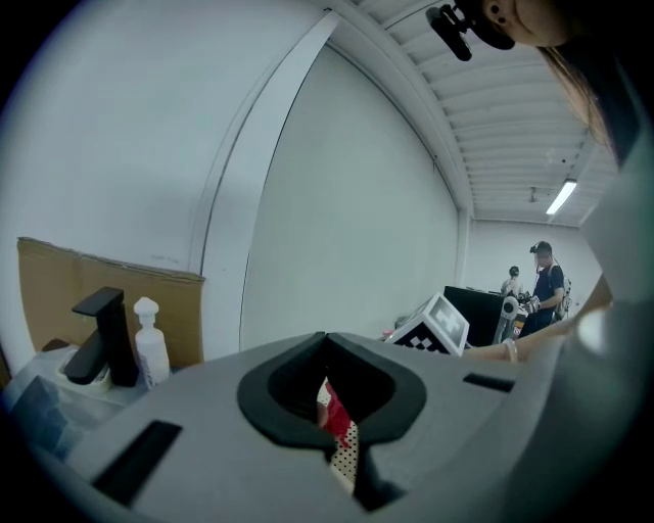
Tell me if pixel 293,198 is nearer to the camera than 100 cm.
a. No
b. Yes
b
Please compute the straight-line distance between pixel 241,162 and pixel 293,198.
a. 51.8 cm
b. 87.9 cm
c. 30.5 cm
c
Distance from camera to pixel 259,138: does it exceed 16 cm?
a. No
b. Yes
b
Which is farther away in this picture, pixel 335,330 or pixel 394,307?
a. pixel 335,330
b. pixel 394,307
b
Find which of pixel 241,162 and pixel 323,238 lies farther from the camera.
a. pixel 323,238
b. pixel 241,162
a
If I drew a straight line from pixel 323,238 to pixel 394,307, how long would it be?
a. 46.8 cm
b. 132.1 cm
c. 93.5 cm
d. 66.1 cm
c
